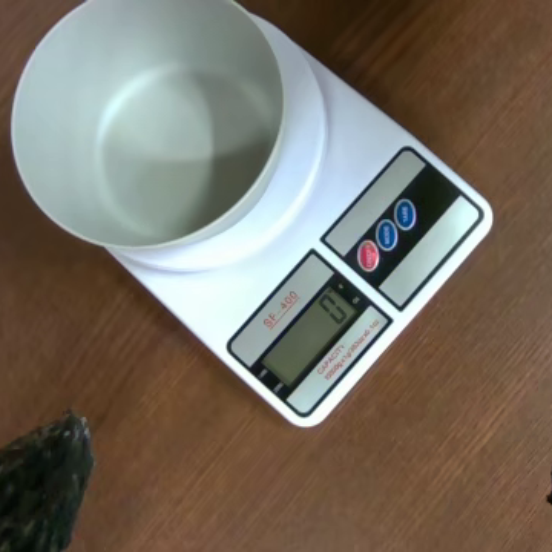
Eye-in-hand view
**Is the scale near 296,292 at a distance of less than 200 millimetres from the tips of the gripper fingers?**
Yep.

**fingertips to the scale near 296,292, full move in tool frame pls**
Left: 17 millimetres / down: 47 millimetres / forward: 155 millimetres.

